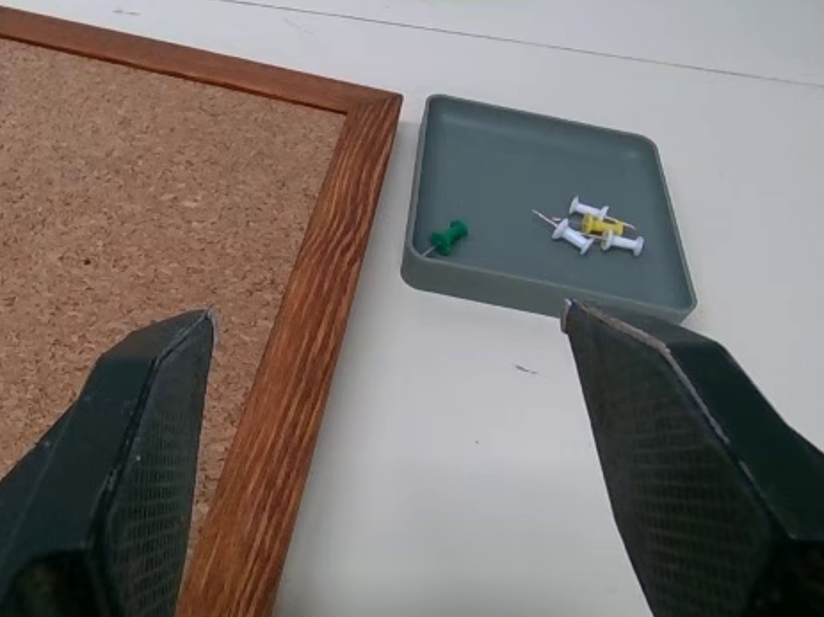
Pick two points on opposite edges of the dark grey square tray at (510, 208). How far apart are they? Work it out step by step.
Actual size ~ 9.4 cm
Edges: (411, 188), (679, 242)
Apparent size = sqrt((679 - 411)**2 + (242 - 188)**2) = 273 px
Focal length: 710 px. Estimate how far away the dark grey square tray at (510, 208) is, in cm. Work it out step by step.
Depth = focal length * actual size / apparent size = 710 * 9.4 / 273 = 24.4 cm
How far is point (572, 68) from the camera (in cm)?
33.0
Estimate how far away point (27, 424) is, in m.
0.159
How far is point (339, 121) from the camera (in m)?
0.254
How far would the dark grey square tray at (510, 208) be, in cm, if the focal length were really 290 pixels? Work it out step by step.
Depth = focal length * actual size / apparent size = 290 * 9.4 / 273 = 10.0 cm
